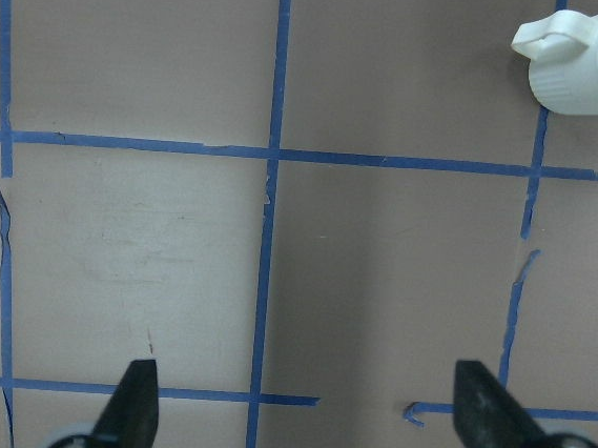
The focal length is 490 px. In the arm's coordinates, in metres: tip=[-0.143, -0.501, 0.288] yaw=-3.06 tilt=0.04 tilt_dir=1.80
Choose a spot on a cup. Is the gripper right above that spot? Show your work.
Cup: pixel (564, 64)
Where the gripper would land: (276, 214)
Offset right in the image: about 0.228 m
Offset up in the image: about 0.127 m
Image right, in the arm's axes = (cos(yaw), sin(yaw)) = (cos(-3.06), sin(-3.06)) = (-0.997, -0.082)
Image up, in the arm's axes = (-sin(yaw), cos(yaw)) = (0.082, -0.997)
Move = offset right * image right + offset up * image up = 0.228 * (-0.997, -0.082) + 0.127 * (0.082, -0.997) = (-0.217, -0.145) m
Goal = tip + move = (-0.143, -0.501) + (-0.217, -0.145) = (-0.360, -0.646) m
Length of the move = sqrt((-0.217)^2 + (-0.145)^2) = 0.261 m
Lined up (within 0.02 m)? 0.261 >= 0.02, so no
